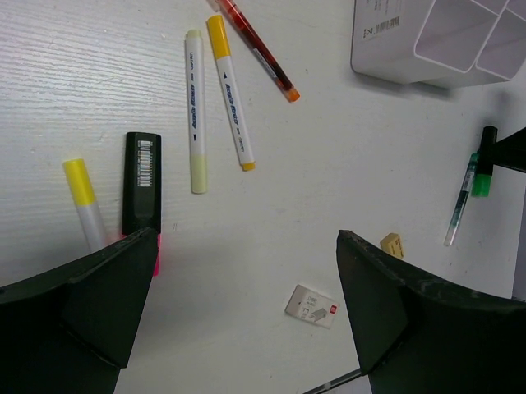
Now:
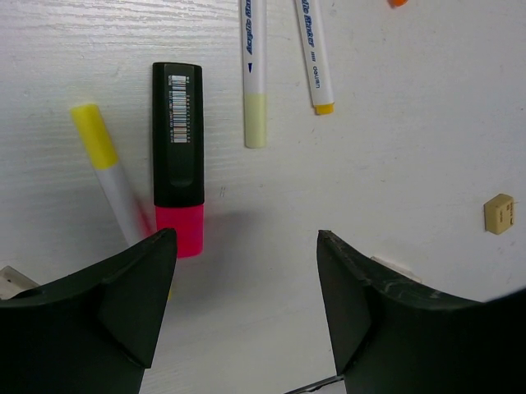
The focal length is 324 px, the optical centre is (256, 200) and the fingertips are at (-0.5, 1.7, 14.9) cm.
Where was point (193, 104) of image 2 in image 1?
[154, 160]
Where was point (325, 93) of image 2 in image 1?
[248, 155]
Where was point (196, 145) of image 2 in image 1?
[156, 188]
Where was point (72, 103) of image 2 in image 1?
[65, 158]
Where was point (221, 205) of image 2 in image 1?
[173, 238]
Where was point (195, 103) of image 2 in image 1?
[156, 159]
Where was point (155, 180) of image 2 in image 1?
[123, 214]
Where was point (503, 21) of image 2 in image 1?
[364, 113]
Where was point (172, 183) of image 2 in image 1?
[136, 216]
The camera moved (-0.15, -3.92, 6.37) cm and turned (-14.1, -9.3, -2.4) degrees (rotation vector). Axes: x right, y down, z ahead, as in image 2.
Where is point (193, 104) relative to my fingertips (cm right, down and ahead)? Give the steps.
Same point in image 1: (154, 160)
Lens distortion: small
Without the rotation = (154, 160) rotated by (14.1, 9.3, 2.4) degrees = (209, 74)
Parallax in y = 74 - 104 = -30 px
Pixels from centre = 74 - 200 = -126 px
Depth = (focal length * move down - pixels from centre * move ahead) / parallax = (324 * (-3.92) - (-126) * 6.37) / (-30) = (-1270.08 - (-802.62)) / (-30) = -467.46 / (-30) = 15.6 cm
Right of the camera = (x - centre x) * depth / focal length = (193 - 256) * 15.6 / 324 = -3.0 cm
Down from the camera = (y - centre y) * depth / focal length = (104 - 200) * 15.6 / 324 = -4.6 cm
Offset = (right, down, depth) - fingertips = (-3.0, -4.6, 15.6) - (-0.5, 1.7, 14.9) = (-2.5, -6.3, 0.7) cm
Is that point where the fingertips would close? no
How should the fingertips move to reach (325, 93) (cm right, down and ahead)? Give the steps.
Same point in image 1: (248, 155)
Lens distortion: small
Without the rotation = (248, 155) rotated by (14.1, 9.3, 2.4) degrees = (306, 69)
Parallax in y = 69 - 93 = -24 px
Pixels from centre = 69 - 200 = -131 px
Depth = (focal length * move down - pixels from centre * move ahead) / parallax = (324 * (-3.92) - (-131) * 6.37) / (-24) = (-1270.08 - (-834.47)) / (-24) = -435.61 / (-24) = 18.2 cm
Right of the camera = (x - centre x) * depth / focal length = (325 - 256) * 18.2 / 324 = 3.9 cm
Down from the camera = (y - centre y) * depth / focal length = (93 - 200) * 18.2 / 324 = -6.0 cm
Offset = (right, down, depth) - fingertips = (3.9, -6.0, 18.2) - (-0.5, 1.7, 14.9) = (4.4, -7.7, 3.3) cm
Is that point where the fingertips would close? no
